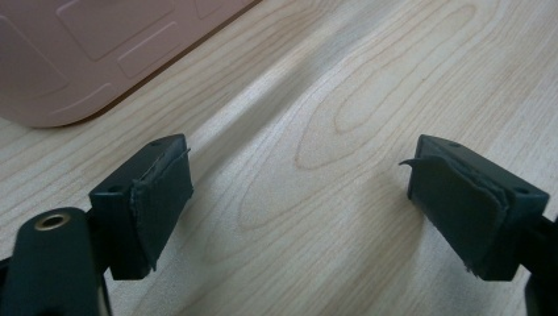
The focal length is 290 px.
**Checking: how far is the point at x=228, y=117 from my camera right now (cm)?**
11.3

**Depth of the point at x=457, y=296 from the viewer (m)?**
0.087

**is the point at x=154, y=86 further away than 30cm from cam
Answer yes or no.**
no

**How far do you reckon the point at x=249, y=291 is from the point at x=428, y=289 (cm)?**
5.6

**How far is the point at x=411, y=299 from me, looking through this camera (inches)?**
3.4

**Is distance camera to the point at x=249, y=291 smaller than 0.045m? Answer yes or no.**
no

